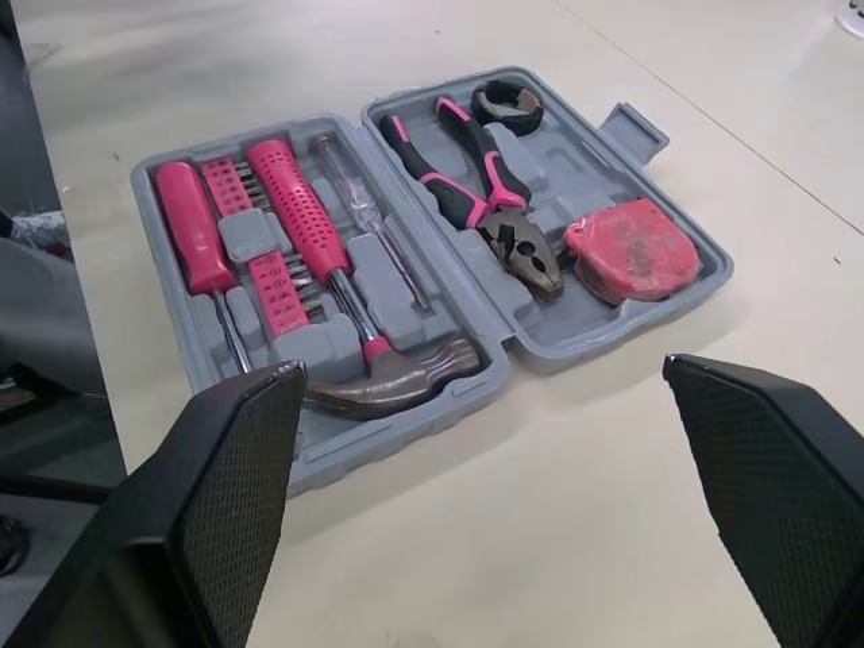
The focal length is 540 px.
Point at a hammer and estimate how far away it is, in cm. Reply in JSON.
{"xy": [400, 384], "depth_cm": 21.6}
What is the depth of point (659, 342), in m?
0.256
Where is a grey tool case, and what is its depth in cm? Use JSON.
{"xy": [581, 169], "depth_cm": 30.4}
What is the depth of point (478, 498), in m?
0.209
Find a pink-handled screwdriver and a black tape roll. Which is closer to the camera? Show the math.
Pink-handled screwdriver: pixel (181, 189), depth ≈ 26.8 cm
Black tape roll: pixel (500, 93), depth ≈ 34.2 cm
Compare the depths: 26.8 < 34.2
Closer: pink-handled screwdriver
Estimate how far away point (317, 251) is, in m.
0.254
